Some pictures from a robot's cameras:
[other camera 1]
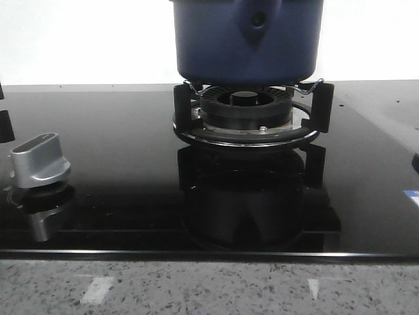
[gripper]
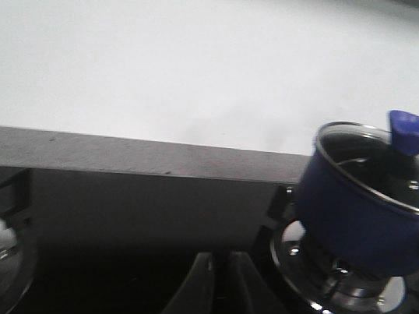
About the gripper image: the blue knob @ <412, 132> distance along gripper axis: 9.6 in
